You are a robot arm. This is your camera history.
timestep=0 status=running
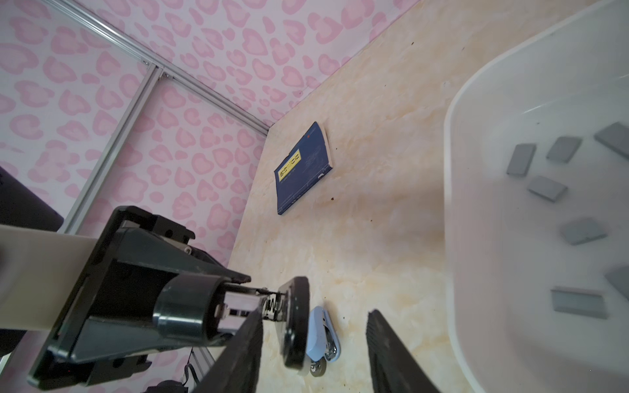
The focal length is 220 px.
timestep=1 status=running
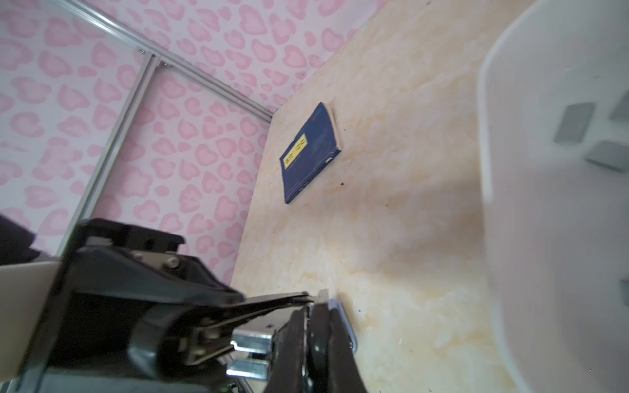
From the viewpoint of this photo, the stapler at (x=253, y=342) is 9 cm away.
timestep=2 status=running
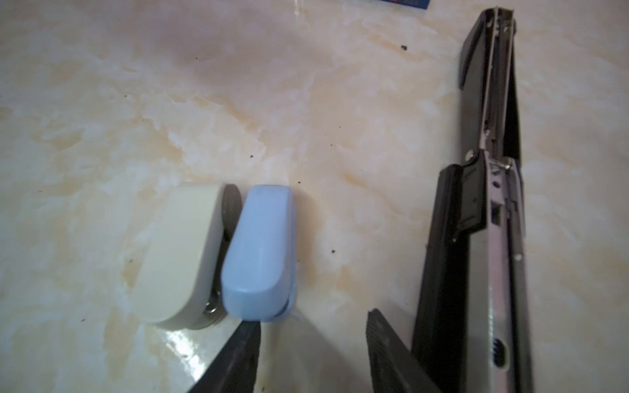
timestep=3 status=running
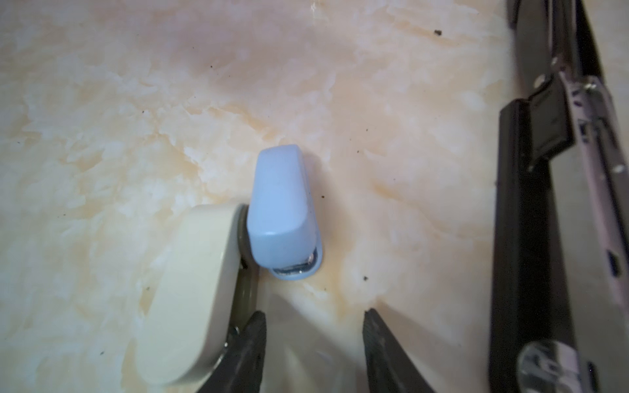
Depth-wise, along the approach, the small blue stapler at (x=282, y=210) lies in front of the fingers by 1 cm.
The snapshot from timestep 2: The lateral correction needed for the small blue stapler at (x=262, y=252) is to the left.
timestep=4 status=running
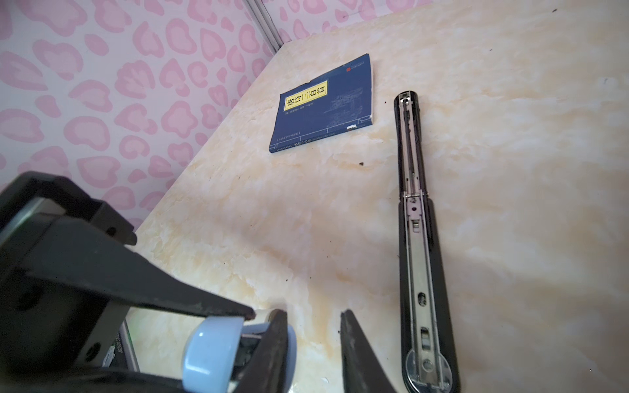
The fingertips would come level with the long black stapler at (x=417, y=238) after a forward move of 9 cm.
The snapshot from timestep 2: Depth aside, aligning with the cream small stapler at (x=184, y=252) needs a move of 5 cm left and 3 cm up.
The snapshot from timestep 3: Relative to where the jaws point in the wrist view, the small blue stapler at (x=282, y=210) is 5 cm up.
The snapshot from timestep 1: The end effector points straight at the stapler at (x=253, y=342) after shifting 2 cm left and 0 cm down.
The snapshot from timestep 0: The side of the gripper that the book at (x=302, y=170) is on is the left.
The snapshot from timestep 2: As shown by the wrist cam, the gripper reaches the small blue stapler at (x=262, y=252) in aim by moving up.
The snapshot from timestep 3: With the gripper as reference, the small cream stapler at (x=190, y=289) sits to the left.
